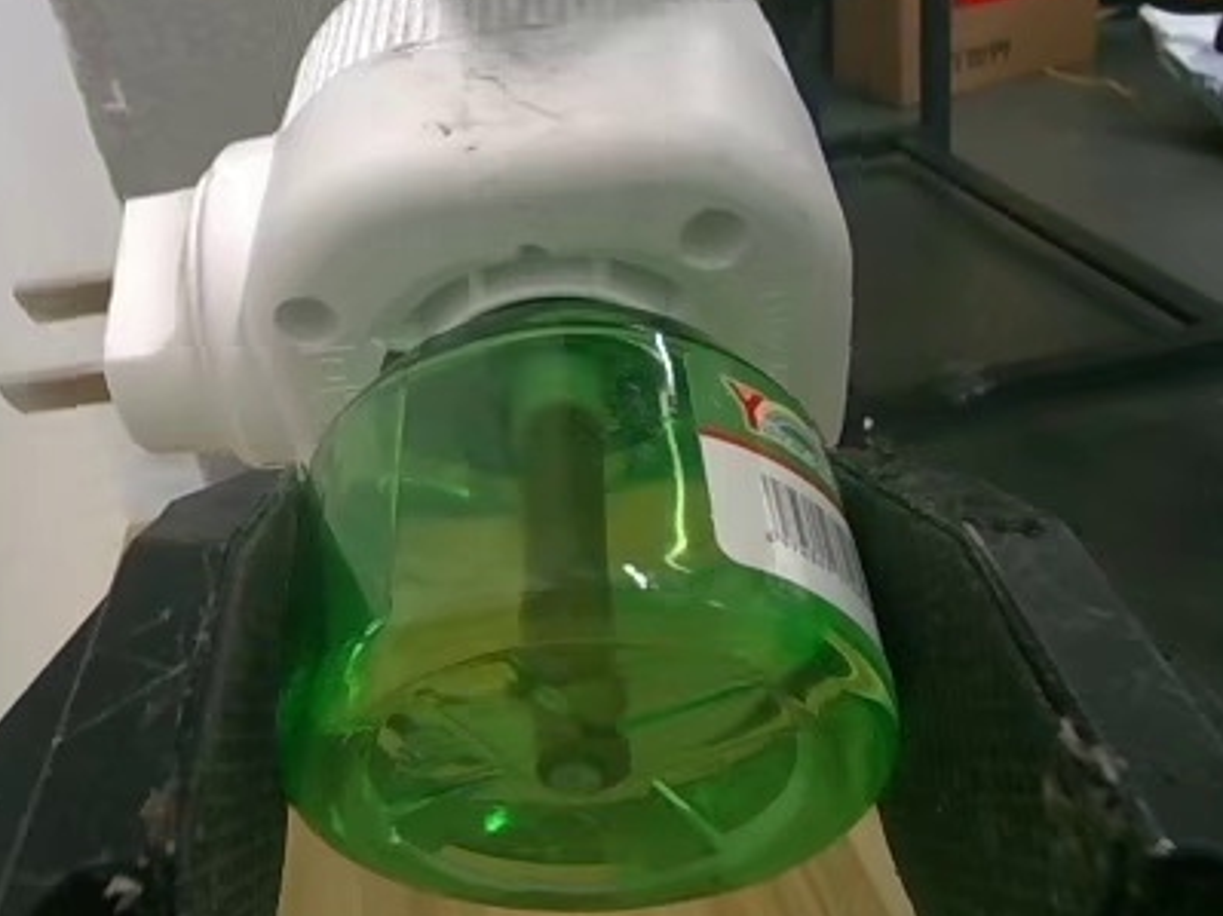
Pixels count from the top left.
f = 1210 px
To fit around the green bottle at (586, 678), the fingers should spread 1.5 inches.
